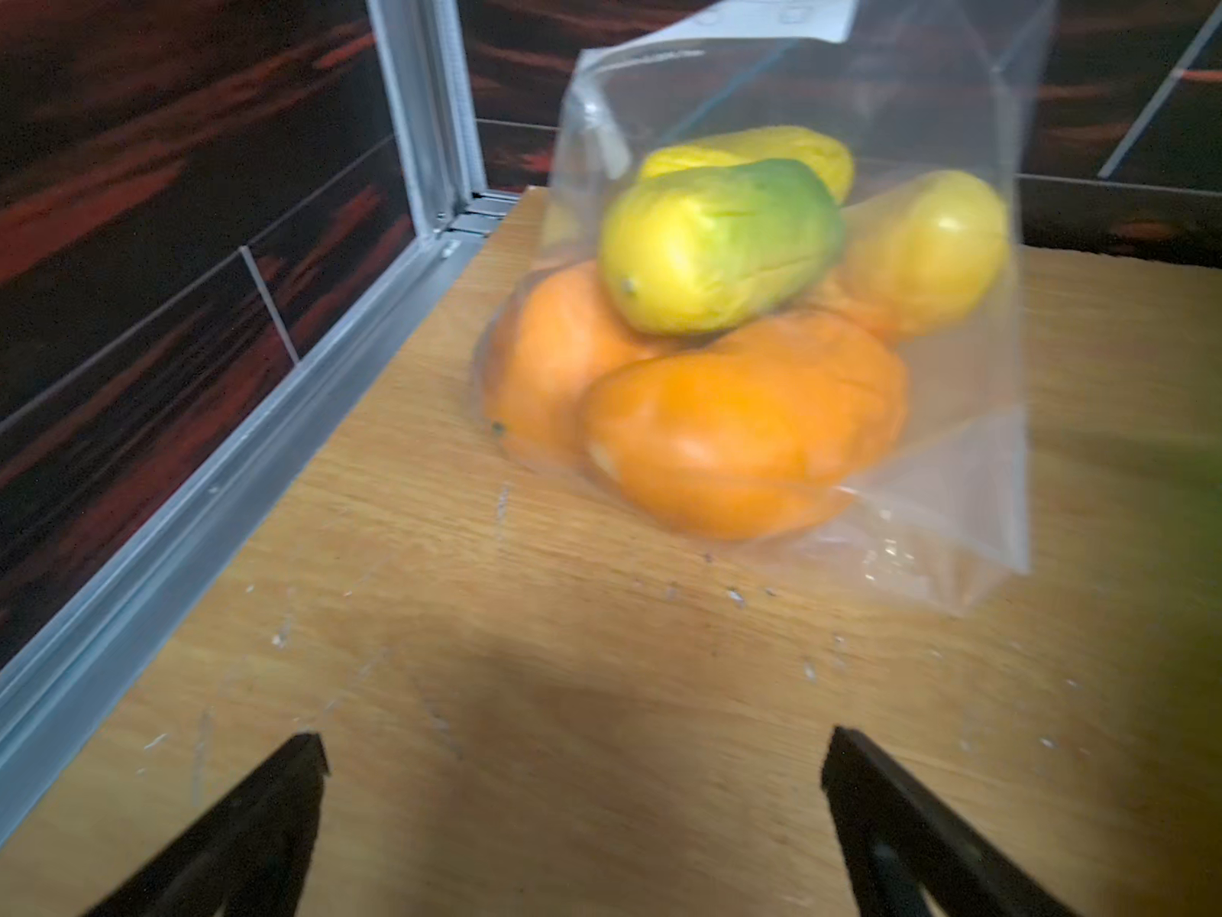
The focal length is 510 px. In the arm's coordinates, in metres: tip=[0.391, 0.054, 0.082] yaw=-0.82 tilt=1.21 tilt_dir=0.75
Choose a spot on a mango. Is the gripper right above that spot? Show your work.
Mango: at (718, 237)
Spot straight below the gripper: (568, 833)
Error right in the picture ≈ 0.044 m
Error up in the picture ≈ 0.118 m
Picture right, in the arm's axes = (cos(yaw), sin(yaw)) = (cos(-0.82), sin(-0.82)) = (0.682, -0.731)
Picture up, in the arm's axes = (-sin(yaw), cos(yaw)) = (0.731, 0.682)
Move = error right × picture right + error up × picture up = 0.044 × (0.682, -0.731) + 0.118 × (0.731, 0.682) = (0.116, 0.048) m
Goal = tip + move = (0.391, 0.054) + (0.116, 0.048) = (0.507, 0.102) m
Distance to move = √(0.116² + 0.048²) = 0.126 m
Lined up (within 0.02 m)? 0.126 ≥ 0.02, so no
